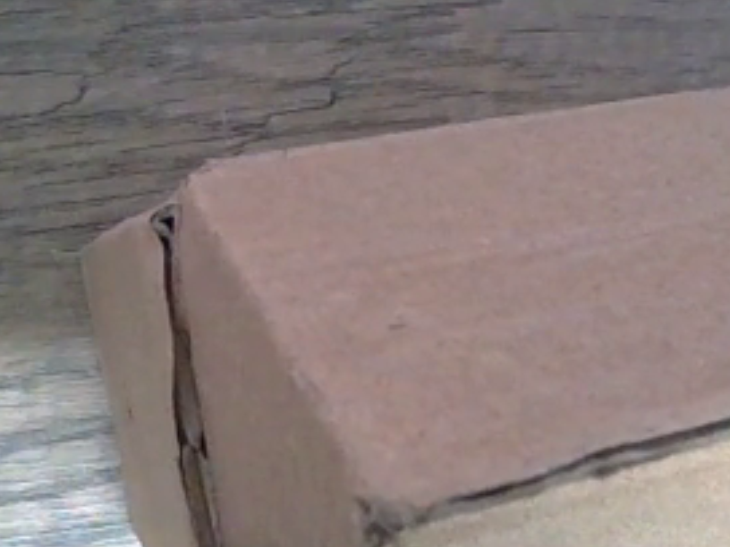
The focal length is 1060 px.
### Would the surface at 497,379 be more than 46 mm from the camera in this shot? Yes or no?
Yes

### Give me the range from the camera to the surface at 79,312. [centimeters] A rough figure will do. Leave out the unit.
18

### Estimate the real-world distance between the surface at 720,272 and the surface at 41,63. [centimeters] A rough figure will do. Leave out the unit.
13

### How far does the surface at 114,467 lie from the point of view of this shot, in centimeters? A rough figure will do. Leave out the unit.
18

